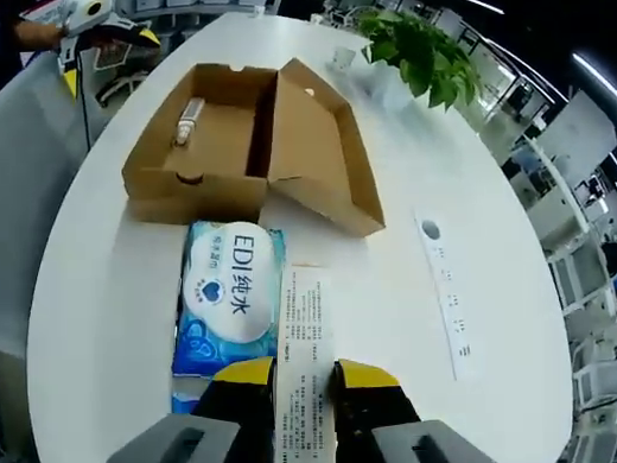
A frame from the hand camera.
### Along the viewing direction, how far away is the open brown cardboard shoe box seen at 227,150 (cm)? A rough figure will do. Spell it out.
thirty-six centimetres

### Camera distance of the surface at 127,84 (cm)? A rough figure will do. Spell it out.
one hundred fifty-seven centimetres

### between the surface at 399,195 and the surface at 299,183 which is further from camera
the surface at 399,195

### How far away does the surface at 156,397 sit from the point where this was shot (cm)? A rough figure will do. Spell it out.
seventeen centimetres

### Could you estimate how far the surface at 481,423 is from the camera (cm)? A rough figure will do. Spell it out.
twenty-three centimetres

